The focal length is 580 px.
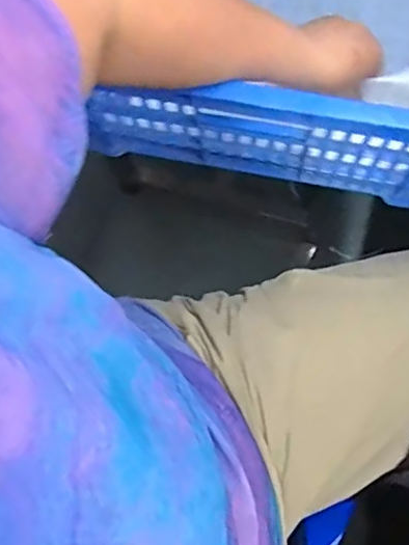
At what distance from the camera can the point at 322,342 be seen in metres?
0.48

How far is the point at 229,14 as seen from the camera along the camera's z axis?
37.6cm

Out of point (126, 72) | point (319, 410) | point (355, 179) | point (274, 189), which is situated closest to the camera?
point (126, 72)

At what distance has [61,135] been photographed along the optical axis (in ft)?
0.84

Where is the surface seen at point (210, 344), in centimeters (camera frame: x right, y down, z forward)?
(0.6, 6.0, 50.7)

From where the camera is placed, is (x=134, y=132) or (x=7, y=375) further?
(x=134, y=132)

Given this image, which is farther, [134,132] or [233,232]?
[233,232]

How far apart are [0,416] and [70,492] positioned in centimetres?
4.3

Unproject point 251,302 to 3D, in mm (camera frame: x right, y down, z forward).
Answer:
(43, 26, 526)

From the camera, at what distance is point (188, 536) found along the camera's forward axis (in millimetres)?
255

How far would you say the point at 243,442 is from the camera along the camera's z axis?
1.478 feet

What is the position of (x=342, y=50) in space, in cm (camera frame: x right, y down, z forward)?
(11.9, -19.1, 47.7)

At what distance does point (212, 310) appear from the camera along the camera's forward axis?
541mm

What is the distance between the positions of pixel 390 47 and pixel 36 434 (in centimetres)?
57.7

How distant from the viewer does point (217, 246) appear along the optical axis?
1.15 meters

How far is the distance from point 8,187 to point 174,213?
0.91 m

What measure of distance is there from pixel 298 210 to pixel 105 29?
833 mm

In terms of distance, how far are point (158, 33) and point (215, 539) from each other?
0.28 metres

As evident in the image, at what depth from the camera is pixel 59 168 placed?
25.6 cm

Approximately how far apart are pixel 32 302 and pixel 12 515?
0.218 ft

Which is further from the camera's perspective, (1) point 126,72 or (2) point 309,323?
(2) point 309,323

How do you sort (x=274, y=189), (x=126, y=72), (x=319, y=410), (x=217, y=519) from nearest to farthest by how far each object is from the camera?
(x=217, y=519) → (x=126, y=72) → (x=319, y=410) → (x=274, y=189)

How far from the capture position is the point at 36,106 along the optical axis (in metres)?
0.24
